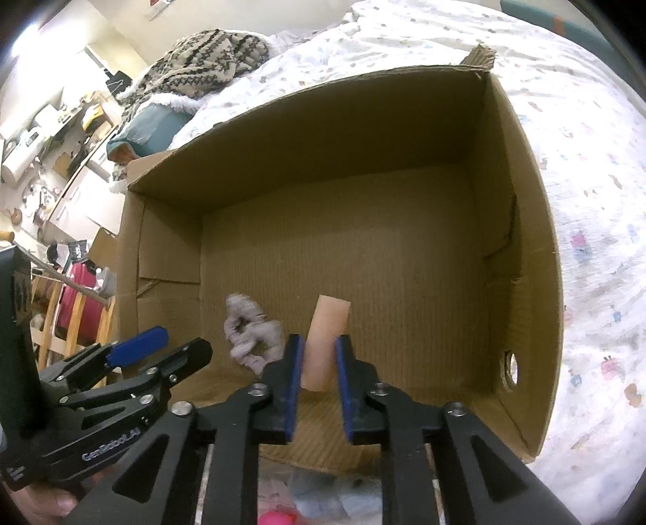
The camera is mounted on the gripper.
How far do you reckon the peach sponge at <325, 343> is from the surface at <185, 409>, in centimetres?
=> Approx. 7.4 centimetres.
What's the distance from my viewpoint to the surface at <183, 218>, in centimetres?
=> Approx. 23.2 centimetres.
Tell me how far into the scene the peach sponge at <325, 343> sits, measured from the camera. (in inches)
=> Approx. 4.8 inches.
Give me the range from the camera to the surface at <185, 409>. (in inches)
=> Approx. 2.5 inches.
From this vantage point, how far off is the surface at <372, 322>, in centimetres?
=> Approx. 18.1 centimetres.
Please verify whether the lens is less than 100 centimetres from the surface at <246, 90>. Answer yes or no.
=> Yes.
